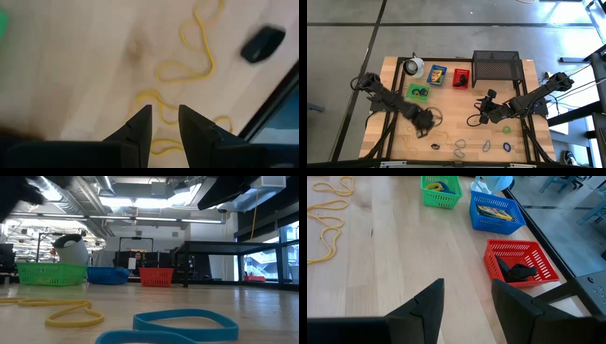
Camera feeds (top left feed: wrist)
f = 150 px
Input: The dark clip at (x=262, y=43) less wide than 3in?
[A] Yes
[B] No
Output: A
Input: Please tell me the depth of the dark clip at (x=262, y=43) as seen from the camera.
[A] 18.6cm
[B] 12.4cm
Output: A
